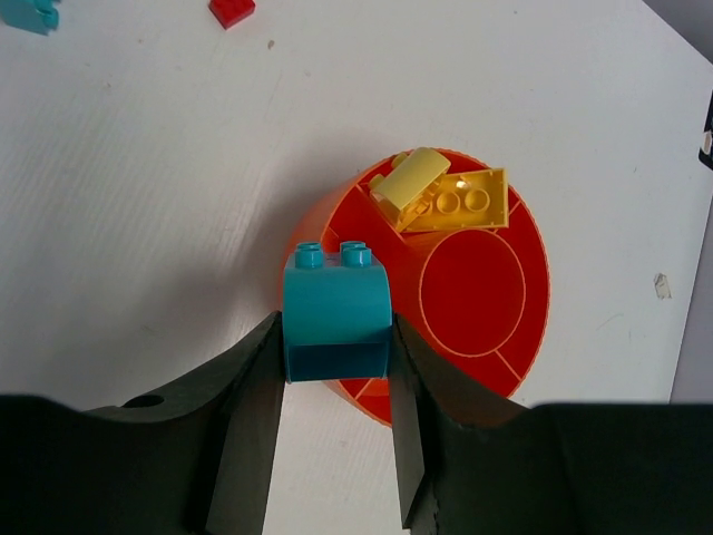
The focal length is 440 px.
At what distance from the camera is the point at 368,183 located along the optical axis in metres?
0.213

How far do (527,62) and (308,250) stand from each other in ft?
1.109

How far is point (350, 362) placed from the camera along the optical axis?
13.5 centimetres

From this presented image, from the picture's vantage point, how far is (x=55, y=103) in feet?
0.790

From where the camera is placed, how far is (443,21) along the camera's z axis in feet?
1.131

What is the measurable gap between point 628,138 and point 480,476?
0.485 metres

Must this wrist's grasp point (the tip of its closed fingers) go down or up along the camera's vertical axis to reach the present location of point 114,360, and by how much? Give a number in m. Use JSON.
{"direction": "down", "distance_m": 0.034}

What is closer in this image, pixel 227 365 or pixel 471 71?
pixel 227 365

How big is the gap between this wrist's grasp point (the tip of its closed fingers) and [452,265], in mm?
109

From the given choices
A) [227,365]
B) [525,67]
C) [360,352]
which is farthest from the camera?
[525,67]

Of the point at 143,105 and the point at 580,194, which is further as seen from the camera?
the point at 580,194

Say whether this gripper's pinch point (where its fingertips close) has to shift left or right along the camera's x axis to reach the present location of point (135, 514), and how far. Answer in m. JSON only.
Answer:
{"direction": "left", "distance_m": 0.021}

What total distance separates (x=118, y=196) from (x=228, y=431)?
22.1 cm

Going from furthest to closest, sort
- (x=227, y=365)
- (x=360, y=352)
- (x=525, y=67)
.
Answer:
(x=525, y=67) → (x=360, y=352) → (x=227, y=365)

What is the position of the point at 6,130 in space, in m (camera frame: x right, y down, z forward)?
(-0.188, -0.077, 0.232)

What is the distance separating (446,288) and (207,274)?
0.479ft

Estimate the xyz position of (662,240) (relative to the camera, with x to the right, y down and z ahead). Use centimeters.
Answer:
(31.7, -3.5, 44.9)

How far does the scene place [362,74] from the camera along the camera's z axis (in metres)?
0.316

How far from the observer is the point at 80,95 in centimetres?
24.6

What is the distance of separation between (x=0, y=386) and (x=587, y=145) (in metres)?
0.479

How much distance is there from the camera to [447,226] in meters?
0.247

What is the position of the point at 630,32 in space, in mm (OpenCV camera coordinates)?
(275, -243, 435)

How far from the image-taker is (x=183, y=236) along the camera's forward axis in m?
0.266

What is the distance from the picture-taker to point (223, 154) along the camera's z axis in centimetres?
27.7

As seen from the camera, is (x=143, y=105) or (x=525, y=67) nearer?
(x=143, y=105)

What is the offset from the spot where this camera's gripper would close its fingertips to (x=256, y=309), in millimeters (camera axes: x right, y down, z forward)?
(-59, 6, 134)

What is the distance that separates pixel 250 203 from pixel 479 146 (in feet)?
0.637
